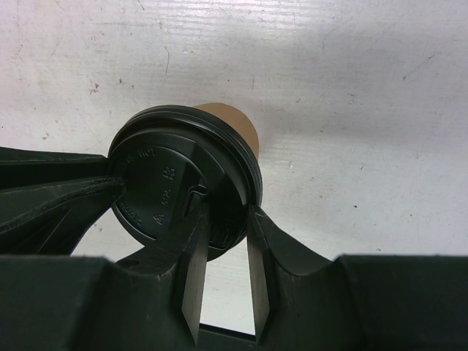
The side-to-side move that centers the gripper on the black lid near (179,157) is 0.9 inches left.
The black lid lies ahead of the gripper tips, along the gripper axis, by 0.4 inches.
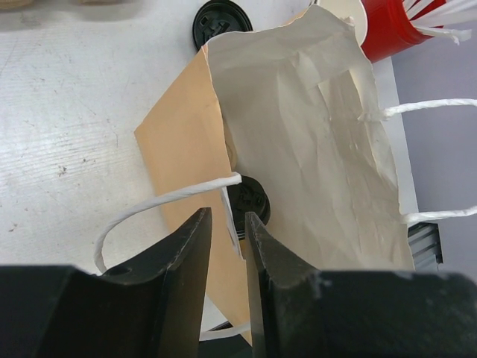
The side-to-side move that centers the gripper on the bag near (292,91) is 2.0 inches right.
The bag near (292,91) lies ahead of the gripper tips, along the gripper axis, by 5.8 inches.
